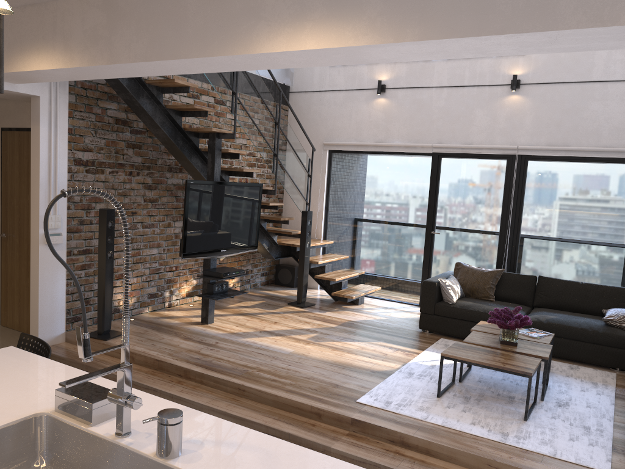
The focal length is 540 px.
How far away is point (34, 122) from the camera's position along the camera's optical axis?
476 centimetres

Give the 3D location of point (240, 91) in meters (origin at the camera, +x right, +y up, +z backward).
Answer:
(-0.74, 1.54, -5.52)

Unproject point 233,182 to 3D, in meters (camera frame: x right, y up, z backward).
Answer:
(-0.82, 0.62, -5.58)

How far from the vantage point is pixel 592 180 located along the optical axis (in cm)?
618

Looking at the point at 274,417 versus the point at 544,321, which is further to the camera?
the point at 544,321

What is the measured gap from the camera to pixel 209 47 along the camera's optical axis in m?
3.00

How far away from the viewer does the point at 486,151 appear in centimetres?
665

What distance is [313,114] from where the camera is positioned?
25.7ft

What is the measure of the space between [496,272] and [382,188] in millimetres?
2035

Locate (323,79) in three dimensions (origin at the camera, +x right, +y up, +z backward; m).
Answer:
(0.16, 2.31, -7.64)

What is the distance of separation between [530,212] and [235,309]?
3.74 meters

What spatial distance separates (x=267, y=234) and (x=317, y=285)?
138 centimetres

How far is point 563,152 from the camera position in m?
6.22

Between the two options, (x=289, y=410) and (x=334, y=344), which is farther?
(x=334, y=344)

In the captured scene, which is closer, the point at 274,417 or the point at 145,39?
the point at 145,39

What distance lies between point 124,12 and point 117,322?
3.33 m

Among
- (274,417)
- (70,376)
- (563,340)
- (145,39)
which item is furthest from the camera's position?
(563,340)

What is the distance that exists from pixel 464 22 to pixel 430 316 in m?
4.04

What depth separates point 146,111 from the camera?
5.04 m

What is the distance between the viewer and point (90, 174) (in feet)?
17.1

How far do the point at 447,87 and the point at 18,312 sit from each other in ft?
18.5

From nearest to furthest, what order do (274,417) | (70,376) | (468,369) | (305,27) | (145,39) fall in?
(70,376)
(305,27)
(145,39)
(274,417)
(468,369)

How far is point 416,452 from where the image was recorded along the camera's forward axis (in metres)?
3.45
